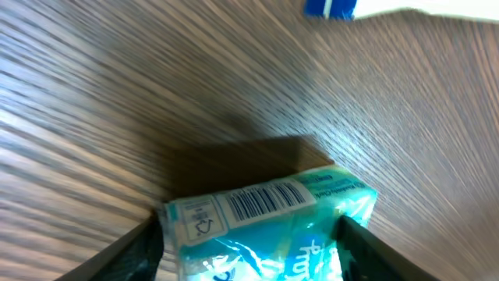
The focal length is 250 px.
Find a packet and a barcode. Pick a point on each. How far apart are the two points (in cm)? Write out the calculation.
Packet: at (252, 231), depth ≈ 8.0 cm
Barcode: at (255, 201), depth ≈ 8.9 cm
Offset across the image ≈ 0.7 cm
Depth offset = 8.9 - 8.0 = 0.9 cm
Straight-line distance = √(offset across the image² + depth offset²) = √(0.7² + 0.9²) = 1.1 cm
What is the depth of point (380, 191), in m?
0.138
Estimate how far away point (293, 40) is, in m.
0.081
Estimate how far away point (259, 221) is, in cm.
8.3
